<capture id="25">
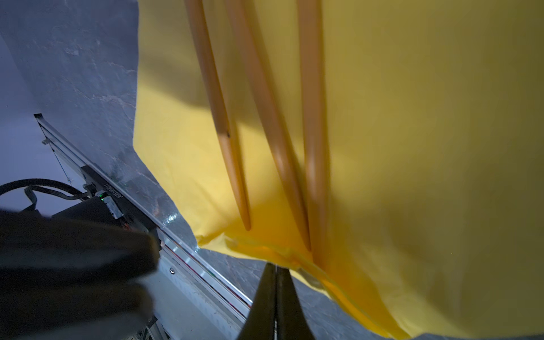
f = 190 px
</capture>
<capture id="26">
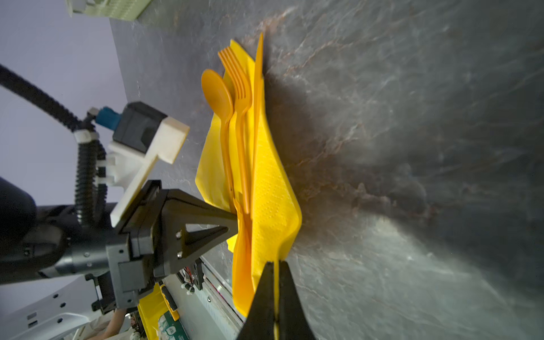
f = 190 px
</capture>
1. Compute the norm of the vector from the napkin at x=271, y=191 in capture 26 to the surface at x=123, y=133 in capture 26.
0.117 m
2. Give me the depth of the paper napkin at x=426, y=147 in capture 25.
0.058 m
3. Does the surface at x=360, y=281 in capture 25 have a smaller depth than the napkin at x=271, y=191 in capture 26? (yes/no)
yes
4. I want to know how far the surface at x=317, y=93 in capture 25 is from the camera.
0.066 m
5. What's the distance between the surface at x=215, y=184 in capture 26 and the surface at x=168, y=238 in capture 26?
0.071 m
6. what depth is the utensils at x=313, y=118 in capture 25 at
0.070 m
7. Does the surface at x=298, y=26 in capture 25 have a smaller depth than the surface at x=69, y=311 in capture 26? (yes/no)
yes
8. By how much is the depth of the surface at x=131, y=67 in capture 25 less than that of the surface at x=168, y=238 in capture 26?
0.038 m
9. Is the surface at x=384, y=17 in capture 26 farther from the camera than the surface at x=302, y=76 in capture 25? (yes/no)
yes
